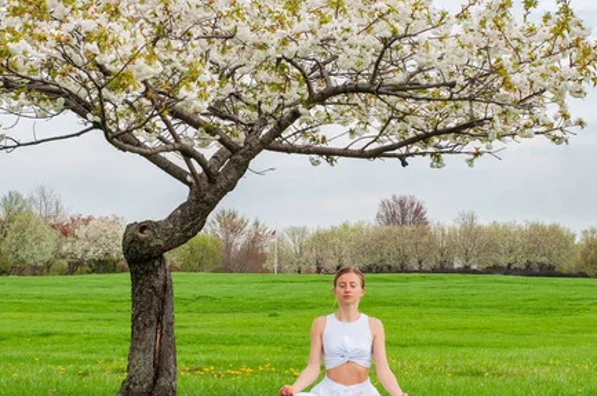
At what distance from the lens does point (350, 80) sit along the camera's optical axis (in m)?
9.85

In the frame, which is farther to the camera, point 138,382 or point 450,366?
point 450,366

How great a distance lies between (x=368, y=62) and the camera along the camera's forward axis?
9207mm

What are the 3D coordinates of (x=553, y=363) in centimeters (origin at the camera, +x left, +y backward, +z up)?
(-515, -1629, -334)

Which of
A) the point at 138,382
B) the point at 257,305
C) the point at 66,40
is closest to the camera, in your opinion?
the point at 66,40

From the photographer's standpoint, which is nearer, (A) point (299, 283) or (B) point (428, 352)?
(B) point (428, 352)

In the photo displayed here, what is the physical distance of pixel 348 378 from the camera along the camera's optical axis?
814cm

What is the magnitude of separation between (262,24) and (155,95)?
161cm

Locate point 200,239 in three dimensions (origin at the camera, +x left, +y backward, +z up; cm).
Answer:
(971, -7923, -410)

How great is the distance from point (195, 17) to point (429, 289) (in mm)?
39133

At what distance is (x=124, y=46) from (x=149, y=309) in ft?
10.9

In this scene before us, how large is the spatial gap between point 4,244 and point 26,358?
189ft

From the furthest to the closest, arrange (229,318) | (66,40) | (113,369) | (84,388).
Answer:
(229,318)
(113,369)
(84,388)
(66,40)

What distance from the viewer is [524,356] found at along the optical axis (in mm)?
18198

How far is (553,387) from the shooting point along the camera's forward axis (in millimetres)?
11753

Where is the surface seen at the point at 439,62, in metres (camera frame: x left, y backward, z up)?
(-1.59, -9.13, 1.53)

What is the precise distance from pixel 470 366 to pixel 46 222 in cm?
6827

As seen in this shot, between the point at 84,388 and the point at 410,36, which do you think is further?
the point at 84,388

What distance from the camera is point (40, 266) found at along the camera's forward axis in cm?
7617

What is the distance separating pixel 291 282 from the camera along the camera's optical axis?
174ft

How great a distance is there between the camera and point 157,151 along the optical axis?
334 inches

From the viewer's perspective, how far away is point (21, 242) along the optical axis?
70886mm

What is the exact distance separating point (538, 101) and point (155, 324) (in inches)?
205
